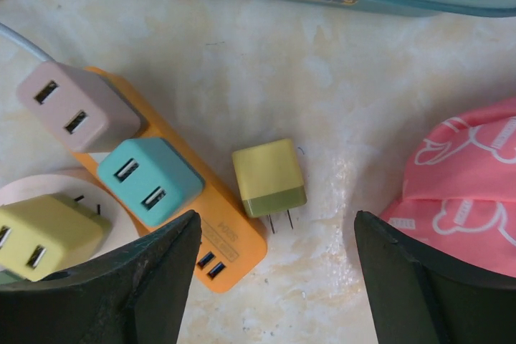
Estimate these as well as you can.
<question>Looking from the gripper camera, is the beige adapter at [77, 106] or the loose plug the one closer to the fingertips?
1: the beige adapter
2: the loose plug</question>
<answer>2</answer>
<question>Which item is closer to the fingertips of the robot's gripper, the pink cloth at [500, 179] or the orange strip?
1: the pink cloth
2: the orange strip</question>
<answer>2</answer>
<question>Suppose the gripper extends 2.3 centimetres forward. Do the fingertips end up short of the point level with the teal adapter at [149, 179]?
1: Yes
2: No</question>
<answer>2</answer>
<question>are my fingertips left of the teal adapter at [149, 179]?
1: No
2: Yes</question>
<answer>1</answer>
